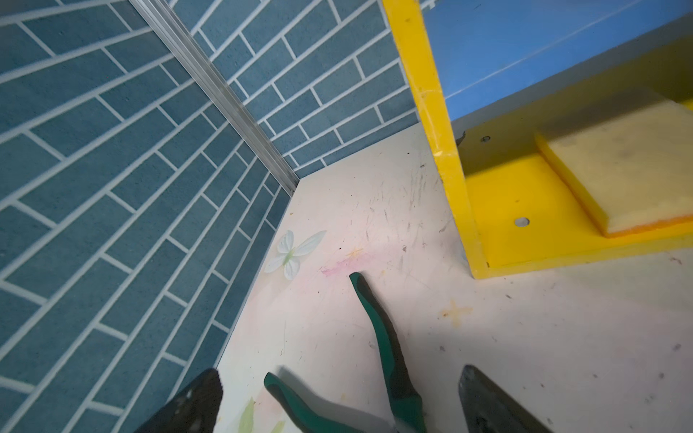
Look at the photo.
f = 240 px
<question>Tell me the horizontal and vertical moves to align the end effector with the tan sponge at pixel (618, 180). (Unit: millimeters) Format: JSON Positive means left and down.</question>
<answer>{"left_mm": -185, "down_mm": -48}</answer>
<question>What is the depth gap between the gripper fingertips and the tan sponge at pixel (618, 180), along the approach direction only (millimeters)? Format: JSON</question>
<answer>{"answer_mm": 93}</answer>
